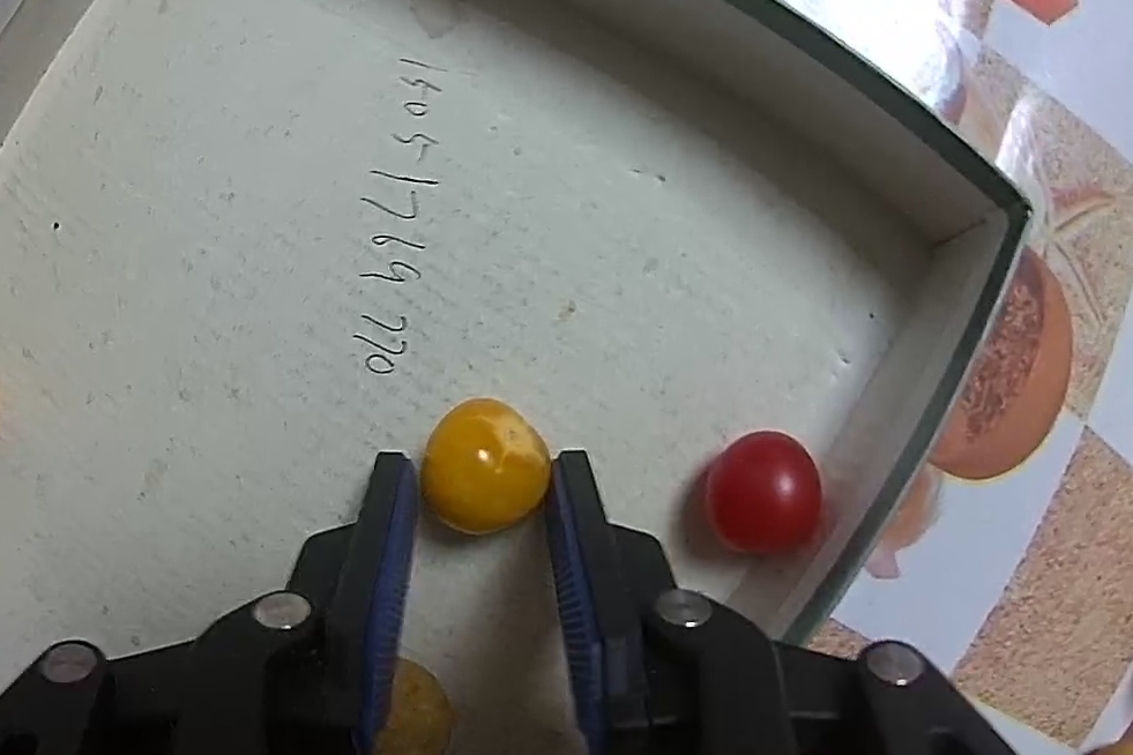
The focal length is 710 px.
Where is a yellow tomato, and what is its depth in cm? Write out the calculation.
Pixel: (484, 476)
Opposite edges: (435, 513), (529, 425)
Span in the image = √((529 − 435)² + (513 − 425)²) = 129 px
Actual span ≈ 2.1 cm
Depth = focal length × actual span / span in the image = 710 × 2.1 / 129 = 11.6 cm
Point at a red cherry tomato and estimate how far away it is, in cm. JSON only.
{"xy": [767, 480], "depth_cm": 11.0}
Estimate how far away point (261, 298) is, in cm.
13.9
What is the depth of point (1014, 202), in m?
0.09
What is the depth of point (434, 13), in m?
0.14
